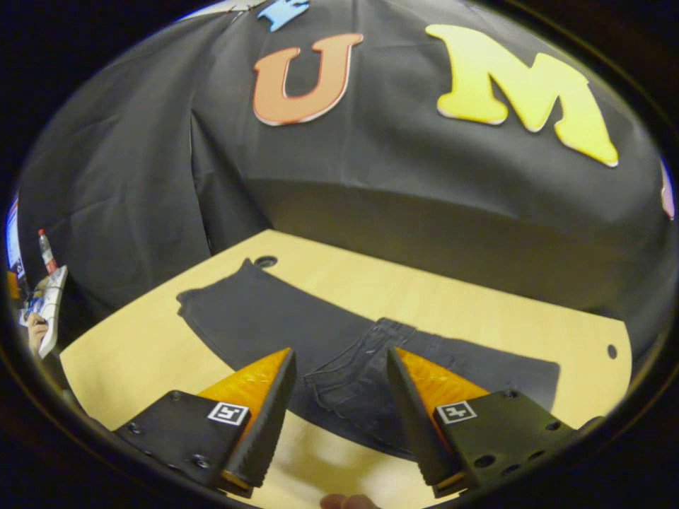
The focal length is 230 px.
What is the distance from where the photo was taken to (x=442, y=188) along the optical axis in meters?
0.347

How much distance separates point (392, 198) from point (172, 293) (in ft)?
1.605

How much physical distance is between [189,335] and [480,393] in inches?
14.68

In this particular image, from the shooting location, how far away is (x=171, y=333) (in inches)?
10.81

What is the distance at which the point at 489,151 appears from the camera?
0.271 metres

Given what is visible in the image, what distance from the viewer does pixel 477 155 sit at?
28.7 centimetres

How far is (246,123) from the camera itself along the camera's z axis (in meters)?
0.488

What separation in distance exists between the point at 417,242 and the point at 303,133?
0.361 m

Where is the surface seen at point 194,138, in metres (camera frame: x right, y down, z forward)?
(-0.514, -0.469, 0.580)

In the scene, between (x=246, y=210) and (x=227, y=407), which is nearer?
(x=227, y=407)

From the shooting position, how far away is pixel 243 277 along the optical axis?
16.42 inches

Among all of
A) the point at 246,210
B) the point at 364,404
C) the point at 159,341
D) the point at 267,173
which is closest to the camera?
the point at 364,404

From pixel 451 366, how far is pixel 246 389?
228 millimetres

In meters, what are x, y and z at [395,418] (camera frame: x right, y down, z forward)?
(0.054, 0.180, 0.160)

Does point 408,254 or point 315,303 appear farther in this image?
point 408,254

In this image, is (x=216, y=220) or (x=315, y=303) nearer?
(x=315, y=303)

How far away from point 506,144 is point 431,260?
29.9 cm

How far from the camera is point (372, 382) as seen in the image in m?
0.204

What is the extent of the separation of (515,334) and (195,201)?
3.276 feet

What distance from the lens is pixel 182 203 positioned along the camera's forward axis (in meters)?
0.657

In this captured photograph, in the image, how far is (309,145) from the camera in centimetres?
43.8

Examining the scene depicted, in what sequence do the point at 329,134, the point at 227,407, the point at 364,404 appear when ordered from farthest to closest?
the point at 329,134 → the point at 364,404 → the point at 227,407

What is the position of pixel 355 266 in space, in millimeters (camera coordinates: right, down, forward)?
(34, 30, 488)
